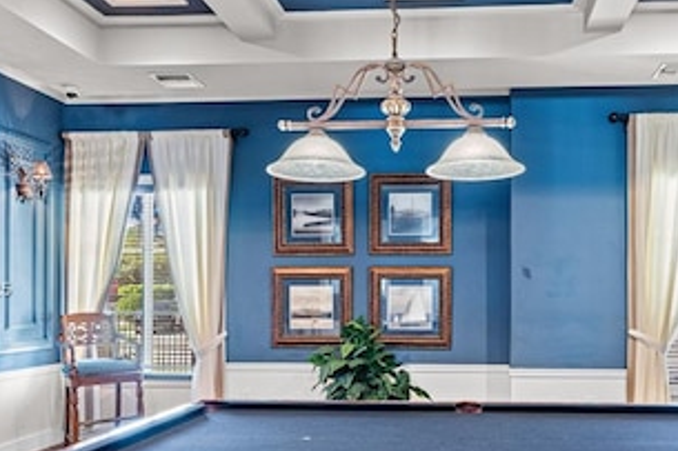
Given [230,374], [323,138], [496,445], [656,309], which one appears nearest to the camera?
[496,445]

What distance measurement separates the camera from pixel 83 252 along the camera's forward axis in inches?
250

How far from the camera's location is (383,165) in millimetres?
6028

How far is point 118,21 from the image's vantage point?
525cm

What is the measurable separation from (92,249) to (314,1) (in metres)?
2.85

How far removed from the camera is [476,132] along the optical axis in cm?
288

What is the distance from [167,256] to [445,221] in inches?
88.9

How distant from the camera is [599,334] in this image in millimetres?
5325

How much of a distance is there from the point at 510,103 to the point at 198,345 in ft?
9.99

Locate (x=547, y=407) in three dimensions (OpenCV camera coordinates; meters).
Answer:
(0.84, 0.74, 2.94)

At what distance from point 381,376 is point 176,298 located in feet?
7.79

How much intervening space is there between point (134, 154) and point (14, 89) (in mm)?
926

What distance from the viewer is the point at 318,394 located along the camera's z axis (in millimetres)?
5981

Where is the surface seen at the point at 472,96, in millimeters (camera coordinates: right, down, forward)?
(1030, -975, 5811)

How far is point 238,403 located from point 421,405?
0.78 meters

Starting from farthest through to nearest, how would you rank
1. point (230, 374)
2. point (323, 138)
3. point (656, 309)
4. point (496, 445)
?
point (230, 374)
point (656, 309)
point (323, 138)
point (496, 445)

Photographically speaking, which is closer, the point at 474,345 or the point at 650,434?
the point at 650,434

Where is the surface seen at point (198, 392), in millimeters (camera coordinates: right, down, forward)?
(-1076, 1314, 6036)

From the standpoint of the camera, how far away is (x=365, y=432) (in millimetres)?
2654

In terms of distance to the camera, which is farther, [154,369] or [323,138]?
[154,369]

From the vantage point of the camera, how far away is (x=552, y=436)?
2.49m

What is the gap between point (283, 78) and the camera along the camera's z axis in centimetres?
559

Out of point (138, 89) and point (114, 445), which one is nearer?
point (114, 445)
